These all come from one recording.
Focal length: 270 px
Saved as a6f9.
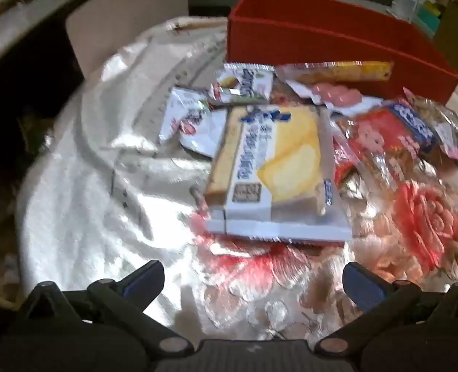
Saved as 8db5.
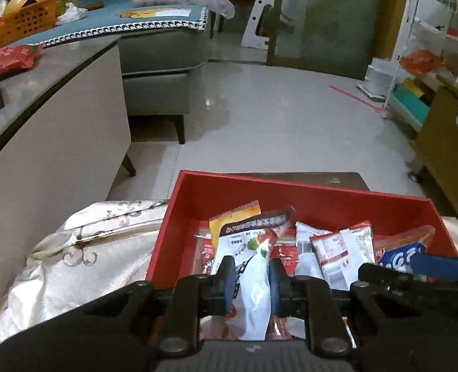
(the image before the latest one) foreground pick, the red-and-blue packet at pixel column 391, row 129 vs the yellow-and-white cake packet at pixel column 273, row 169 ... The yellow-and-white cake packet
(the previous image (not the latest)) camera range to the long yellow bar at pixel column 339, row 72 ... 25.8 centimeters
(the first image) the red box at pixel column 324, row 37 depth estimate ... 24.7 centimeters
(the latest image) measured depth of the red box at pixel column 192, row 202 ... 28.2 centimeters
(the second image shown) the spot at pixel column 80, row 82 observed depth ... 39.1 centimeters
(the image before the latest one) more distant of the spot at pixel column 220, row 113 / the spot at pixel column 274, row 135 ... The spot at pixel column 220, row 113
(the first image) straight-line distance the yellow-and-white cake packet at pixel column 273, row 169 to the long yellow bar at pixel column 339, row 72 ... 15.9 centimeters
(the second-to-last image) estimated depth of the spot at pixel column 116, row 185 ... 22.3 centimeters
